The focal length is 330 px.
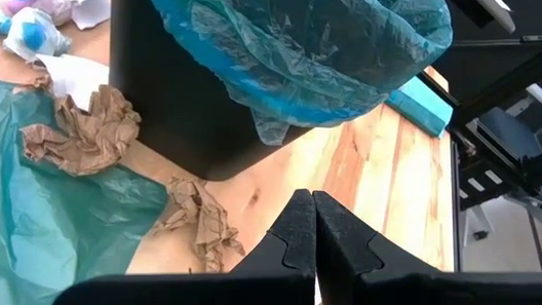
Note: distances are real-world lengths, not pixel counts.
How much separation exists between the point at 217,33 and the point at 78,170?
15.9 centimetres

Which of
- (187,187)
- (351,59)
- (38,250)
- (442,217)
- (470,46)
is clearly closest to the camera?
(351,59)

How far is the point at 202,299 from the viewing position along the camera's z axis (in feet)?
0.116

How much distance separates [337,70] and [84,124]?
0.194m

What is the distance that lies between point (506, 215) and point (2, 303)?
2.952 meters

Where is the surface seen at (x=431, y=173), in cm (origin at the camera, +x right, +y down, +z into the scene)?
(28.6, 3.7, 58.0)

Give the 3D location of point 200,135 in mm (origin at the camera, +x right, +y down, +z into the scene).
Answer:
(-53, -13, 254)

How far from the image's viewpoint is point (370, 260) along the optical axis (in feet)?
0.202

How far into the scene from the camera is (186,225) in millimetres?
294

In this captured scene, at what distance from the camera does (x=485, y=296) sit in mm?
35

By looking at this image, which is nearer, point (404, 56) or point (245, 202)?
point (404, 56)

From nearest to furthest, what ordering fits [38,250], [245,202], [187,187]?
[38,250]
[187,187]
[245,202]

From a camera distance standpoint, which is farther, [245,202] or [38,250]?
[245,202]

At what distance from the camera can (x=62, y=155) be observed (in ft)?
0.784

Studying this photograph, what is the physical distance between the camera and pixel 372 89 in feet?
0.561

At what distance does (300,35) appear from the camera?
0.152 meters

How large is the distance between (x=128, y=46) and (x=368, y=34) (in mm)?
148

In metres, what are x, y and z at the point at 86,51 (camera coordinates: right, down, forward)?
(-0.180, -0.098, 0.329)

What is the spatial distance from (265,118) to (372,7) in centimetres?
7.5

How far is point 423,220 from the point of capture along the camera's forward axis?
493 mm

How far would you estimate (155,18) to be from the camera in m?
0.179

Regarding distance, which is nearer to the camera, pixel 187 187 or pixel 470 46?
pixel 187 187

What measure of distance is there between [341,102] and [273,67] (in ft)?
0.136
